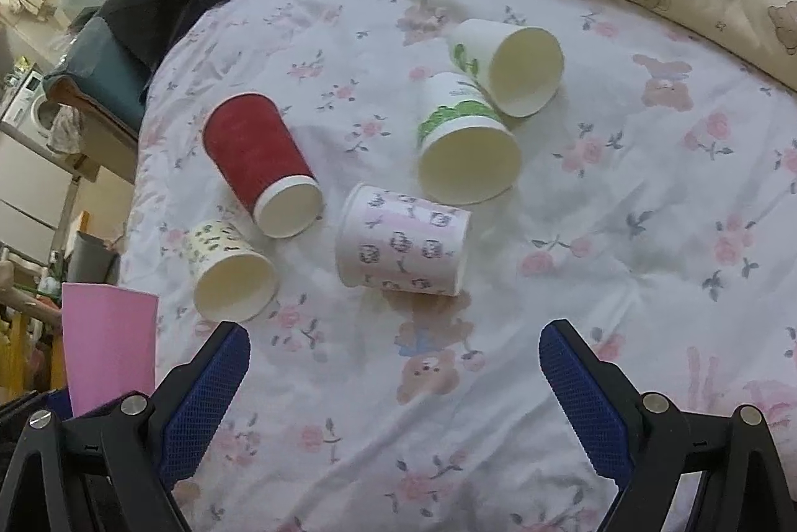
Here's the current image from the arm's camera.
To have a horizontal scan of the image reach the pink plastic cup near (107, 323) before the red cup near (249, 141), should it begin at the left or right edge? Left
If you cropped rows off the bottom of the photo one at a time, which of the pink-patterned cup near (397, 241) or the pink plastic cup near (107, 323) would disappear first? The pink plastic cup
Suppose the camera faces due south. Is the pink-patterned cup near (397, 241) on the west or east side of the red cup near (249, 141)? West
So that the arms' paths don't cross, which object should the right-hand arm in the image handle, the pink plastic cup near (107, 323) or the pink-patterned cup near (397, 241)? The pink-patterned cup
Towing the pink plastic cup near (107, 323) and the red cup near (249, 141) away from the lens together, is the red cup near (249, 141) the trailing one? No
